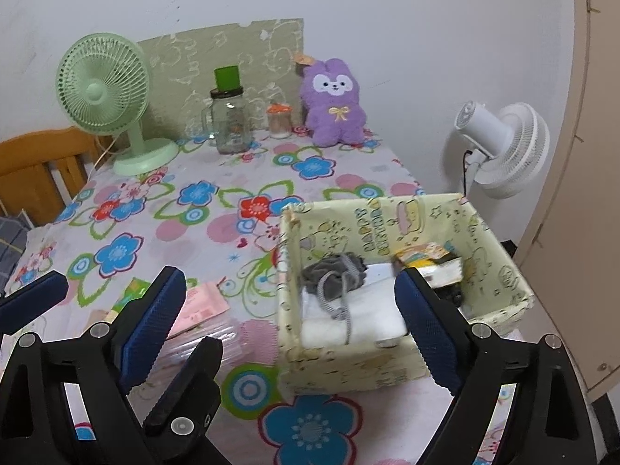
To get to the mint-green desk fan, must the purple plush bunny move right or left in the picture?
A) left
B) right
A
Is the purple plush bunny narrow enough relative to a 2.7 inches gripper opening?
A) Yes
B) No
B
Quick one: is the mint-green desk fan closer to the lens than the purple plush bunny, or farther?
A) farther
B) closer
B
